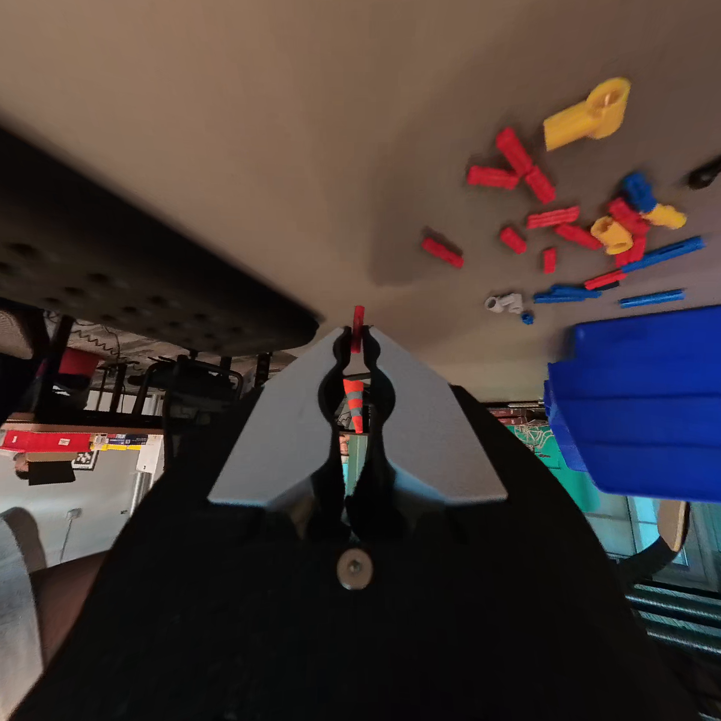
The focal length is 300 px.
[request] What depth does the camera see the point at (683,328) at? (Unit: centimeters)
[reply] Roughly 17.2 cm.
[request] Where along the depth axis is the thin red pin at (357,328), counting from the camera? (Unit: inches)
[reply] Roughly 5.6 in.
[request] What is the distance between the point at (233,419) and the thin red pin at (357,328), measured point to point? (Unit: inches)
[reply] Roughly 3.0 in.
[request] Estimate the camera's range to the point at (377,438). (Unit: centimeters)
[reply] Roughly 7.7 cm.
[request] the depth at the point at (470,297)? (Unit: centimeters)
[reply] Roughly 17.2 cm.
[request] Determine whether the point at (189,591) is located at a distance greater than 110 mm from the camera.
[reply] No.
